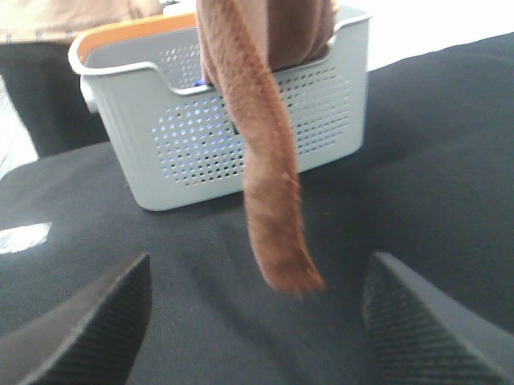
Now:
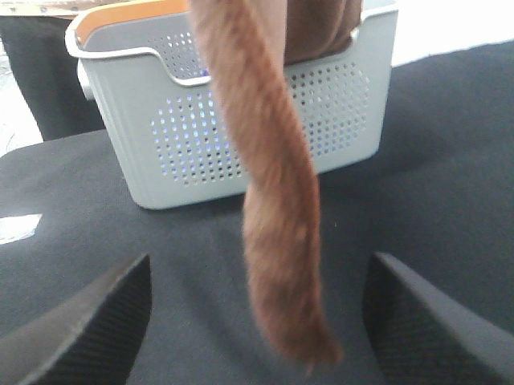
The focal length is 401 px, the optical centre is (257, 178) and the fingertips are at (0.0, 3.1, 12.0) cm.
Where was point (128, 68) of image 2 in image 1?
[130, 81]
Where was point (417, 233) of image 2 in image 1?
[403, 216]
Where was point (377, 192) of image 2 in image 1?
[364, 183]
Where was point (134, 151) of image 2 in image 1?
[138, 156]
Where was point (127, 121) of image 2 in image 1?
[130, 129]
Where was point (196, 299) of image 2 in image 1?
[204, 286]
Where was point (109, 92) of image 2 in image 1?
[112, 104]
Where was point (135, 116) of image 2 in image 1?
[137, 125]
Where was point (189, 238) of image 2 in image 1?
[193, 234]
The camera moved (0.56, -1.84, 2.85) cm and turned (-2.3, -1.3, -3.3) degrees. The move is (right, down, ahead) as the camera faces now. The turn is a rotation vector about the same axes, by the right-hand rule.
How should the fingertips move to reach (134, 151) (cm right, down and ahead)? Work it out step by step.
Same point in image 1: (138, 156)
Lens distortion: small
Corrected for the turn = (138, 156) rotated by (2.3, 1.3, 3.3) degrees = (149, 133)
Parallax in y = 133 - 151 = -18 px
Pixels from centre = 133 - 178 = -45 px
Depth = (focal length * move down - pixels from centre * move ahead) / parallax = (401 * (-1.84) - (-45) * 2.85) / (-18) = (-737.84 - (-128.25)) / (-18) = -609.59 / (-18) = 33.9 cm
Right of the camera = (x - centre x) * depth / focal length = (134 - 257) * 33.9 / 401 = -10.4 cm
Down from the camera = (y - centre y) * depth / focal length = (151 - 178) * 33.9 / 401 = -2.3 cm
Offset = (right, down, depth) - fingertips = (-10.4, -2.3, 33.9) - (0.0, 3.1, 12.0) = (-10.4, -5.4, 21.9) cm
If I closed now, would that point be between the fingertips? no
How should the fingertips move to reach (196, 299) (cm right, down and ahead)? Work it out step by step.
Same point in image 1: (204, 286)
Lens distortion: small
Corrected for the turn = (204, 286) rotated by (2.3, 1.3, 3.3) degrees = (208, 266)
Parallax in y = 266 - 299 = -33 px
Pixels from centre = 266 - 178 = 88 px
Depth = (focal length * move down - pixels from centre * move ahead) / parallax = (401 * (-1.84) - 88 * 2.85) / (-33) = (-737.84 - 250.8) / (-33) = -988.64 / (-33) = 30.0 cm
Right of the camera = (x - centre x) * depth / focal length = (196 - 257) * 30.0 / 401 = -4.6 cm
Down from the camera = (y - centre y) * depth / focal length = (299 - 178) * 30.0 / 401 = 9.1 cm
Offset = (right, down, depth) - fingertips = (-4.6, 9.1, 30.0) - (0.0, 3.1, 12.0) = (-4.6, 6.0, 18.0) cm
If I closed now, would that point be between the fingertips? no
